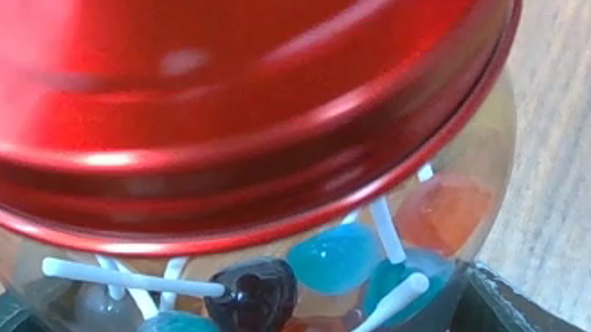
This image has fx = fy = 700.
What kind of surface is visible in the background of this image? A light greyish-brown surface with a wood-like grain is visible.
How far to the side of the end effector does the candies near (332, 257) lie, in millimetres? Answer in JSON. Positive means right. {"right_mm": 9}
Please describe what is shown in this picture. The picture shows a close view of a transparent jar with a shiny red lid, containing lollipops with white sticks in colours such as blue, orange and black.
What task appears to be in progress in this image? The camera appears to be positioned close to a lidded jar, possibly to grasp it or to open it.
